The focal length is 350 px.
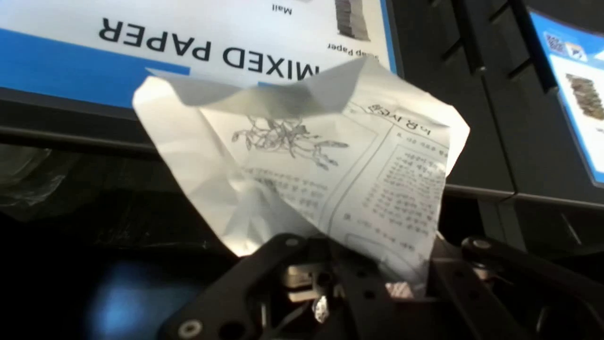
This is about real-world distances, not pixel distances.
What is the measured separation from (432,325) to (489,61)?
328mm

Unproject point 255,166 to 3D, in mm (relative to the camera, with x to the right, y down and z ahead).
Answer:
(-18, -2, 134)

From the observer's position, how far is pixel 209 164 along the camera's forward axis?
0.139 m

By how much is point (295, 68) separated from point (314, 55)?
0.93 inches

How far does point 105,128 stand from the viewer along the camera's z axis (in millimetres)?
197

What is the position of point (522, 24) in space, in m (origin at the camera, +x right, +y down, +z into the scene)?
(0.219, -0.147, 0.346)

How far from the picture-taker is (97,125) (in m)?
0.196

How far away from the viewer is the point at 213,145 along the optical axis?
0.139 m

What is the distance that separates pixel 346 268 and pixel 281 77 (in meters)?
0.178

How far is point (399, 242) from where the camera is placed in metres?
0.111

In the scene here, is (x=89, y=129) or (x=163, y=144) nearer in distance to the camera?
(x=163, y=144)

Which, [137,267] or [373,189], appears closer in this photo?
[373,189]

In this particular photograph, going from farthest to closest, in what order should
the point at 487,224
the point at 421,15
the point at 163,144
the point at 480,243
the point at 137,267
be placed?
the point at 137,267 > the point at 421,15 > the point at 487,224 > the point at 163,144 > the point at 480,243

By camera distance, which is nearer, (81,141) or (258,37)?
(81,141)

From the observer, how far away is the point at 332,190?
12.3 centimetres

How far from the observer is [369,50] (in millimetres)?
288

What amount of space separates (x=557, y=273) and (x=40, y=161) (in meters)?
0.361

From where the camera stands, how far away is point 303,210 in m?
0.121

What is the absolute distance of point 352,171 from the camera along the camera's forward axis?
0.413 ft

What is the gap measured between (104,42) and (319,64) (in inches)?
5.71

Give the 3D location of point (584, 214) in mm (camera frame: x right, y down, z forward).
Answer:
(255, 38, 314)

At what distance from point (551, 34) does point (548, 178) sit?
0.683ft

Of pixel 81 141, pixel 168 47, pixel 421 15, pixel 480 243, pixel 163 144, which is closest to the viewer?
pixel 480 243
